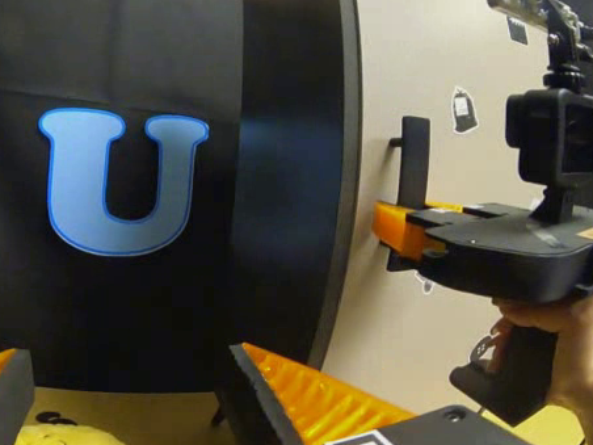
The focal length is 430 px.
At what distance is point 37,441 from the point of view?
439mm

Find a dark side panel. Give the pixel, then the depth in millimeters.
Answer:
(294, 124), 474 millimeters

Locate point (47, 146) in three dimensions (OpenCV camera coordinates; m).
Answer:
(-0.427, -0.146, 0.622)

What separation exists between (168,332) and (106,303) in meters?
0.149

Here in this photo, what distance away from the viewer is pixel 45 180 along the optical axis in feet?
2.069

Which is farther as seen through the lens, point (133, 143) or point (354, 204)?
point (133, 143)

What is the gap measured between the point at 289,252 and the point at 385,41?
0.272 metres

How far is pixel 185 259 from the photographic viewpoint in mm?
793

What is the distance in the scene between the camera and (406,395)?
1.594ft

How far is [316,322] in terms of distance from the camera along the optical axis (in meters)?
0.403

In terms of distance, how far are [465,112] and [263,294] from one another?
0.346m

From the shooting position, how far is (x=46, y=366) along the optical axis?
2.305 ft

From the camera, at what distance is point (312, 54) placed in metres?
0.418

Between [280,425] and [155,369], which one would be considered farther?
[155,369]

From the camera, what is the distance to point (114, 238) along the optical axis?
2.346ft

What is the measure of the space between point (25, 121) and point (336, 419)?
72.5 centimetres

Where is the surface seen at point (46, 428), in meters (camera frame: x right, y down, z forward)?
(-0.318, 0.369, 0.478)
